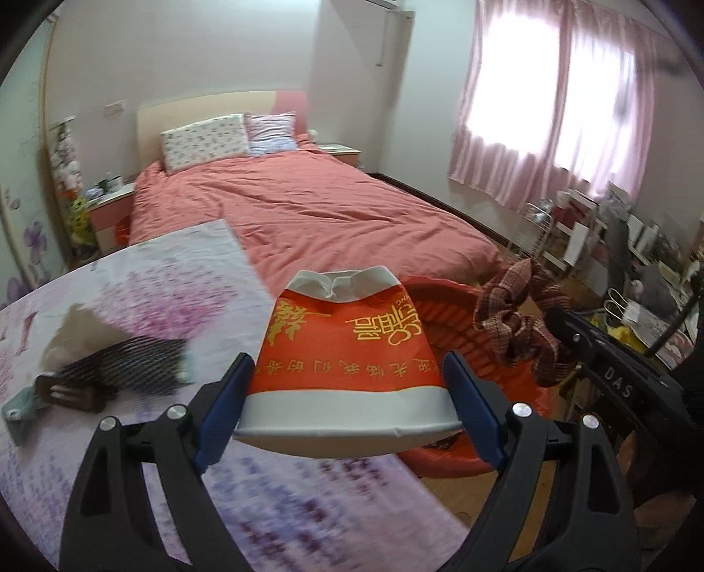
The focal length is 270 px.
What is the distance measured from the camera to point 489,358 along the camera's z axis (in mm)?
376

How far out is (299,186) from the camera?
4.504ft

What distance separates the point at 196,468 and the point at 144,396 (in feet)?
0.692

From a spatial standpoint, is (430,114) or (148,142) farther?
(430,114)

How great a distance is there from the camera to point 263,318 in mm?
285

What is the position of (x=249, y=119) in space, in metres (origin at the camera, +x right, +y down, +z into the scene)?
(-0.809, -1.339, 1.745)

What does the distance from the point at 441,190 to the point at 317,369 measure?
2838mm

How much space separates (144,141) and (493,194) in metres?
2.893

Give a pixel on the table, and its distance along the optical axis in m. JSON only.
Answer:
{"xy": [154, 282], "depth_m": 0.306}

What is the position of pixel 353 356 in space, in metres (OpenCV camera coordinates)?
(0.001, 0.026, 0.099)

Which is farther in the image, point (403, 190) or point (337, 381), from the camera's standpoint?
point (403, 190)

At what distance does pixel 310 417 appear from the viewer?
7.9cm

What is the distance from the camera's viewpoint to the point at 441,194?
258.9 cm

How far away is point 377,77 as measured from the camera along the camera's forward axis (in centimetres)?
228.5

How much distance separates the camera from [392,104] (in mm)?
2570

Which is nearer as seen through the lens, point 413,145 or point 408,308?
point 408,308

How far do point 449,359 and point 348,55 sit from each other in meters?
2.965

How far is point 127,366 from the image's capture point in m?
0.185
